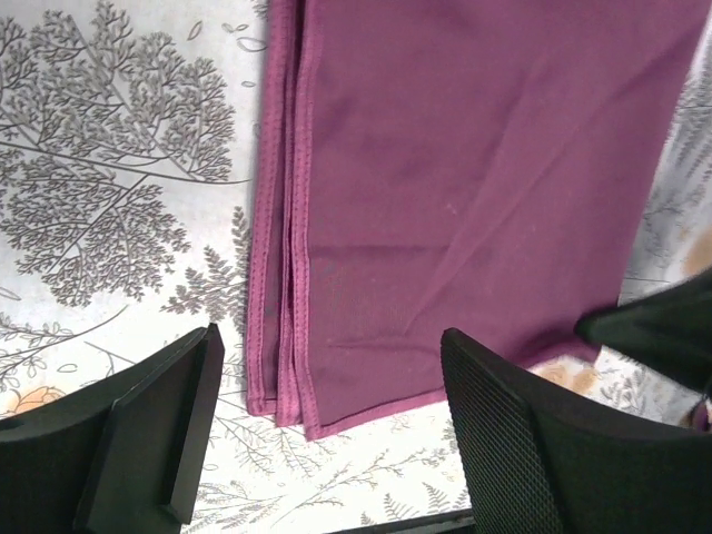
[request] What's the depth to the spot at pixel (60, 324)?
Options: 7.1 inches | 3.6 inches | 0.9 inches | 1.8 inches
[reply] 7.1 inches
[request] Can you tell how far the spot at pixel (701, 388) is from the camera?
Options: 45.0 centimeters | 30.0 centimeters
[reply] 30.0 centimeters
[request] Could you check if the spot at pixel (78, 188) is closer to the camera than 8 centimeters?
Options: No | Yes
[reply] No
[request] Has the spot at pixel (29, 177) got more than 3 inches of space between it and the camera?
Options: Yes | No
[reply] Yes
